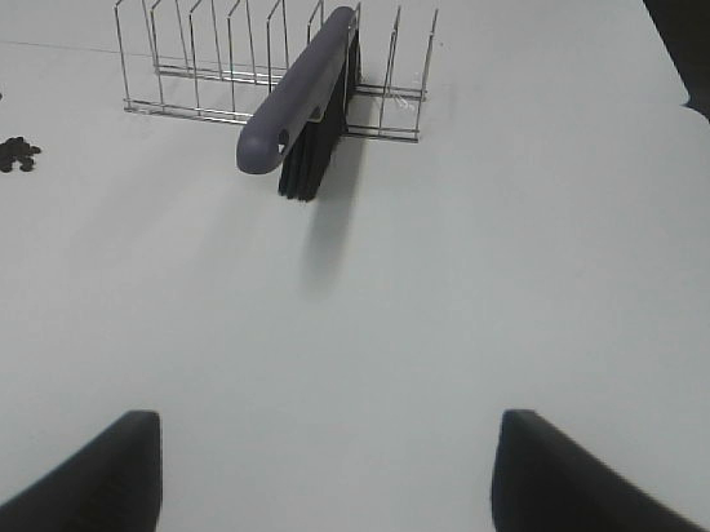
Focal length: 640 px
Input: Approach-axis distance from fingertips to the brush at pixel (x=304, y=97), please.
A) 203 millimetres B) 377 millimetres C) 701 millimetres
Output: B
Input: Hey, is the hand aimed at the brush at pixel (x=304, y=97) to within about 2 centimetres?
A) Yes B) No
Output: B
